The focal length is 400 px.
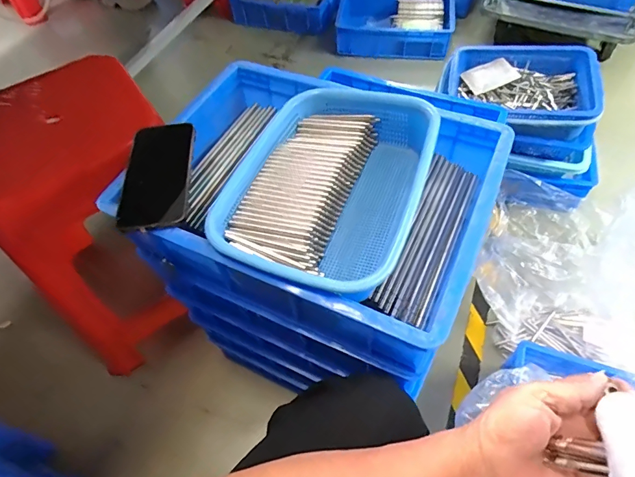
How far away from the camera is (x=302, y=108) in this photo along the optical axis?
54.4cm

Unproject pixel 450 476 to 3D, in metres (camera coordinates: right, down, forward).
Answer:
(0.093, 0.166, 0.283)

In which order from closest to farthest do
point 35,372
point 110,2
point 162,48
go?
point 35,372, point 162,48, point 110,2

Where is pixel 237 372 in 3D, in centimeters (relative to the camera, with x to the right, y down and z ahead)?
(-17.1, 28.7, 87.2)

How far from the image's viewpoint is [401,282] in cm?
44.9

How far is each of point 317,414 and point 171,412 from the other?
590mm

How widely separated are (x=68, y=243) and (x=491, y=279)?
0.942m

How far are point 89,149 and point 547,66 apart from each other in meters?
1.016

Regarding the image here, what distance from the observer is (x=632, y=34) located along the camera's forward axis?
1.179m

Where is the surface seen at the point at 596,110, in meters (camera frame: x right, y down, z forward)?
(0.570, -0.262, 0.828)

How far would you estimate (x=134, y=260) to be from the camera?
1.174 metres

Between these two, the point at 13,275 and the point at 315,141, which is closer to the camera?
the point at 315,141

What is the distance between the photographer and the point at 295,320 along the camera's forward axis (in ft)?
1.536

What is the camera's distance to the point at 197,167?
56.9 centimetres

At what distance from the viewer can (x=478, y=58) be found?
991mm

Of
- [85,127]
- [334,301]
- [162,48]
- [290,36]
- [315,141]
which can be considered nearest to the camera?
[334,301]

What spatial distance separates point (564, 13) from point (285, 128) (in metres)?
1.244

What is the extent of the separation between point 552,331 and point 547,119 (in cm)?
44.2

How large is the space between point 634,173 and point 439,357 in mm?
760

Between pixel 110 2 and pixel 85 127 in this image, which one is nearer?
pixel 85 127

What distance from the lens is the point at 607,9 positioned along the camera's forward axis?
122.1cm

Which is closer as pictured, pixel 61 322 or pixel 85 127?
pixel 85 127

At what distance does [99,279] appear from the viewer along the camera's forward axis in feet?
3.702
